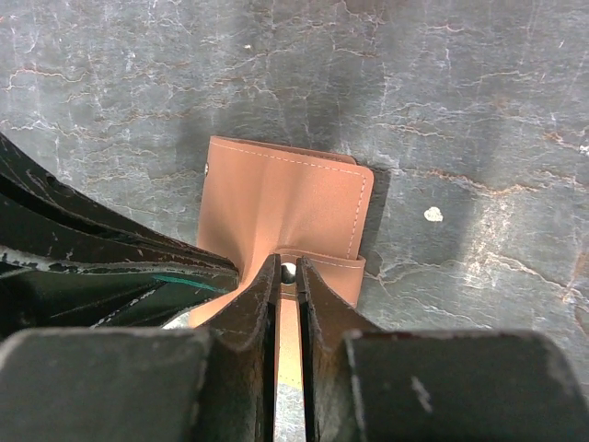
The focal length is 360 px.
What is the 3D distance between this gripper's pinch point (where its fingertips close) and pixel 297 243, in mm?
12

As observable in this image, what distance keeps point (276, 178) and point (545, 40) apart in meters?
0.109

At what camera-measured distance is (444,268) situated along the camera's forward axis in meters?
0.149

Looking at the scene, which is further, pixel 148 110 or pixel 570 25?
pixel 148 110

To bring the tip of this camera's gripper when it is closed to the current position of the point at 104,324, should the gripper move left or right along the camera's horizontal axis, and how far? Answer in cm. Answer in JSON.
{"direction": "left", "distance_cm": 6.7}

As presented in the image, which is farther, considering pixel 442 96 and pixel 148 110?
pixel 148 110

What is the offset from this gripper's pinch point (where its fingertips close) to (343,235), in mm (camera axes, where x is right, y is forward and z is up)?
(23, 2, 12)

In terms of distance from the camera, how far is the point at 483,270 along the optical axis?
144 mm

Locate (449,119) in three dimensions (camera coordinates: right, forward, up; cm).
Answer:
(6.1, 14.0, 4.0)

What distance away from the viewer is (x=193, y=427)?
0.030 m

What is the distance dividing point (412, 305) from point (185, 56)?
0.162 metres

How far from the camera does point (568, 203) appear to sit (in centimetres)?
13.0

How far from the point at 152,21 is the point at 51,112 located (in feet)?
0.309

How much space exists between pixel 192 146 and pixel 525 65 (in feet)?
0.489

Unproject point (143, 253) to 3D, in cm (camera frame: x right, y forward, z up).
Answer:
(-5.3, 12.8, -1.1)

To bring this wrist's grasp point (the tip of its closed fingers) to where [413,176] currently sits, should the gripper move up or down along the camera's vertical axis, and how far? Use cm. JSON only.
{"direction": "up", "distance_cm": 3.7}

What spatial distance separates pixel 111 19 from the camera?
0.195 m

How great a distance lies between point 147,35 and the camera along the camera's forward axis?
0.188 m

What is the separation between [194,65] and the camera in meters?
0.180

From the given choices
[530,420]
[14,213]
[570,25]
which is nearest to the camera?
[530,420]

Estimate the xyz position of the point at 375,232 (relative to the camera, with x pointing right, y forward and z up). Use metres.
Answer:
(0.036, 0.158, -0.004)

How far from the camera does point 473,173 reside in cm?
14.0

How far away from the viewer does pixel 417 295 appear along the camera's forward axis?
0.155 m

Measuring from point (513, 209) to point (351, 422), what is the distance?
12.9 cm

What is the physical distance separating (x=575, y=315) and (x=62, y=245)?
178 mm

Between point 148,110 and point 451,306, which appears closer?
point 451,306

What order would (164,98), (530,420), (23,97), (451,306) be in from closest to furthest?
(530,420) < (451,306) < (164,98) < (23,97)
